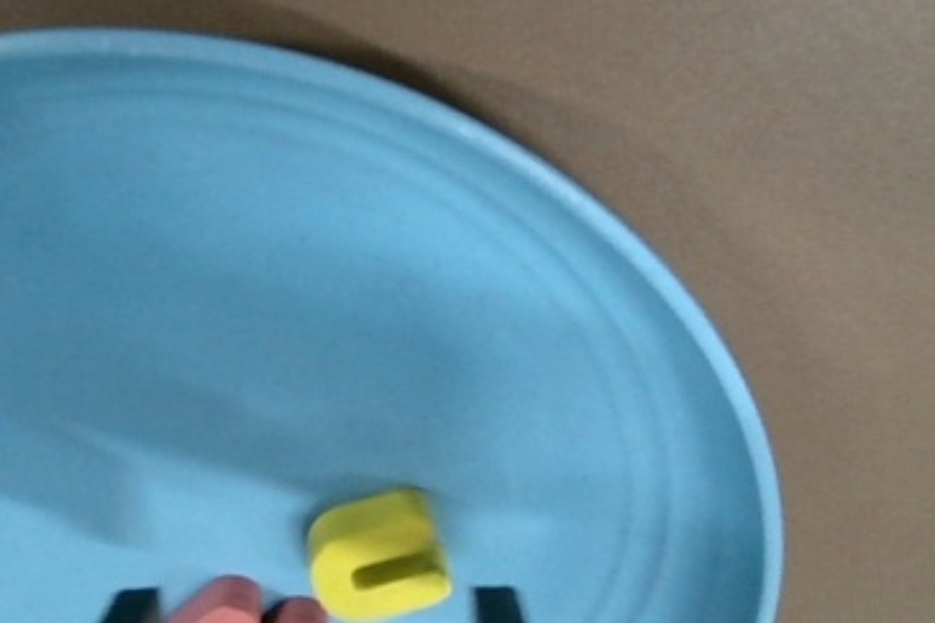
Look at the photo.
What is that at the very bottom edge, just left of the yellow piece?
A pinkish-red piece with rounded ends
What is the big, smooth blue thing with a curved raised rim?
It looks like a blue plate or shallow tray.
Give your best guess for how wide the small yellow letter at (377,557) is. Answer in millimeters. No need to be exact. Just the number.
23
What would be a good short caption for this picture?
Small colorful pieces on a plate
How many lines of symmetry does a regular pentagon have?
A regular pentagon has five lines of symmetry.
